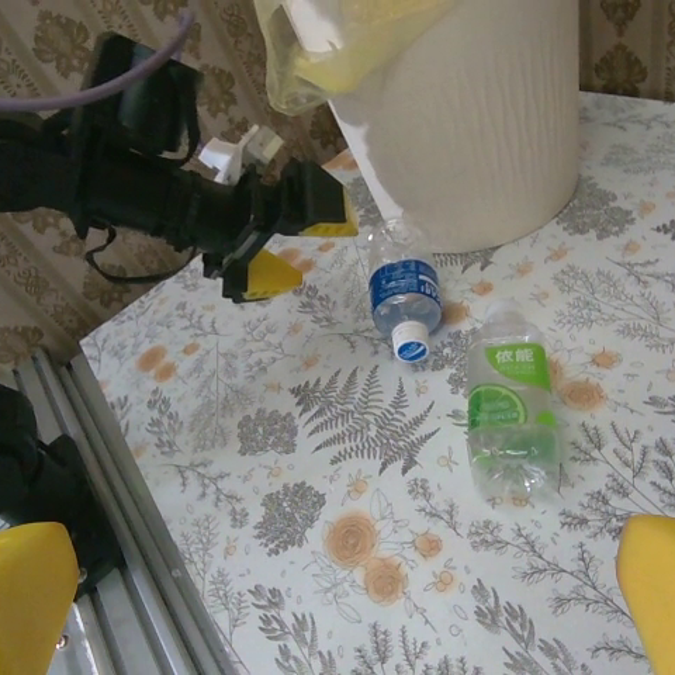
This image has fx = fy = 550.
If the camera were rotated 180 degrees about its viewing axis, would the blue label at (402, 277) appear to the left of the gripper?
yes
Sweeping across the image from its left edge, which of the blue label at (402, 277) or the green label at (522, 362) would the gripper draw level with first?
the blue label
